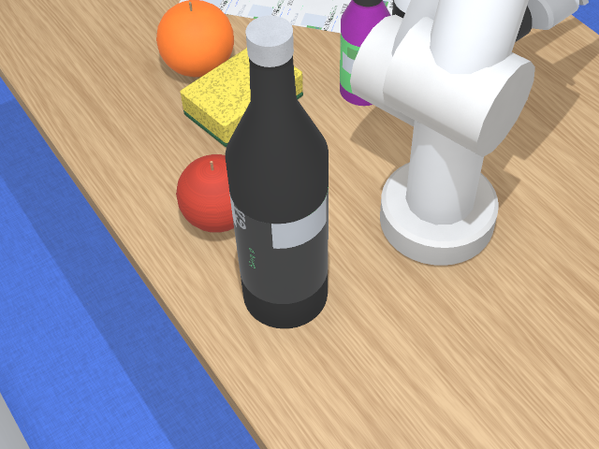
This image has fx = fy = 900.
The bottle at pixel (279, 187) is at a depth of 0.636 meters.
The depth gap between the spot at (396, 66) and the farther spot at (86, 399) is 0.758 meters.
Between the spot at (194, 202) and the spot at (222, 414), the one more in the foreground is the spot at (194, 202).
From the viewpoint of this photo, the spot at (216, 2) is 1.058 meters away.
